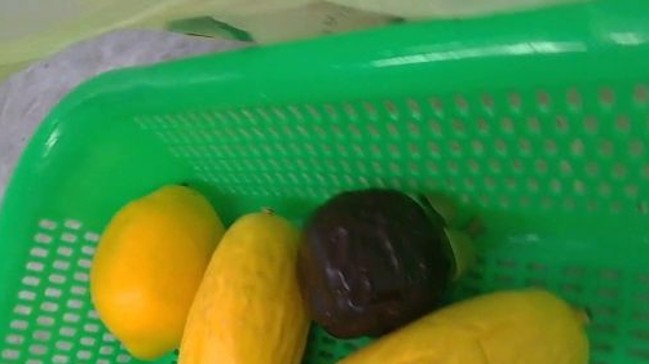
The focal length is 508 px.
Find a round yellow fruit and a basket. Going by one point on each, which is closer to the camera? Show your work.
Round yellow fruit: at (153, 266), depth ≈ 23.7 cm
Basket: at (396, 43), depth ≈ 14.2 cm
Depths: 14.2 < 23.7
Answer: basket
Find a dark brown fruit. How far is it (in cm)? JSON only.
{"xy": [373, 261], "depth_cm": 17.9}
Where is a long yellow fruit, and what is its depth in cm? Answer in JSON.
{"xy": [238, 354], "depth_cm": 20.5}
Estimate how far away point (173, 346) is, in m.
0.251
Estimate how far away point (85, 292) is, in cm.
26.7
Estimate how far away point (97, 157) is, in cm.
25.5
